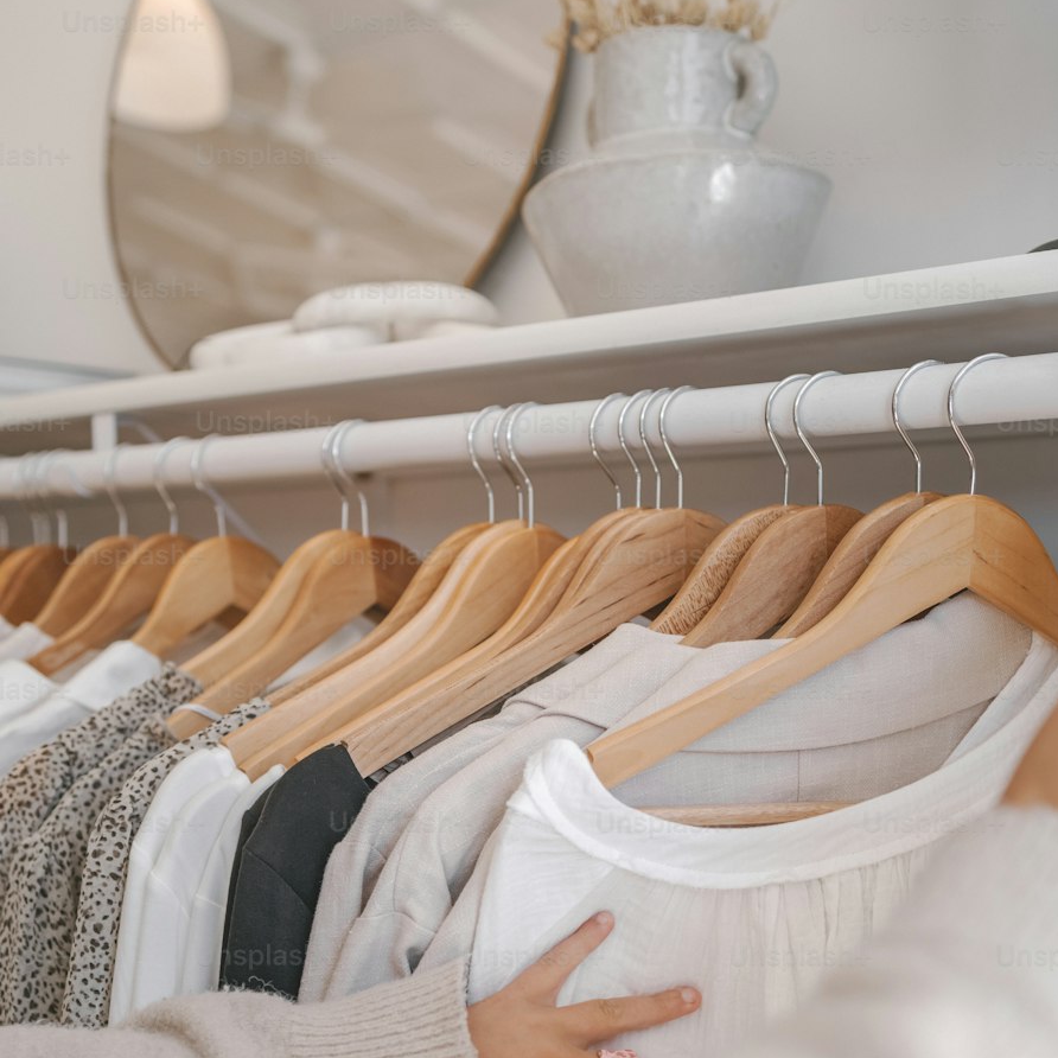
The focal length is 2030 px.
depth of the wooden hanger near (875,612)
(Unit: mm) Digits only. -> 1126
